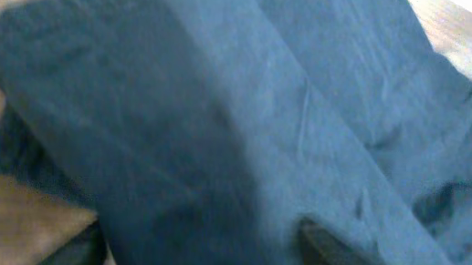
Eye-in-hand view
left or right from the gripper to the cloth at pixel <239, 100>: Right
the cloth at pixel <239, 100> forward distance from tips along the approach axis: 3.3 in
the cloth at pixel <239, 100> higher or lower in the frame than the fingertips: Higher
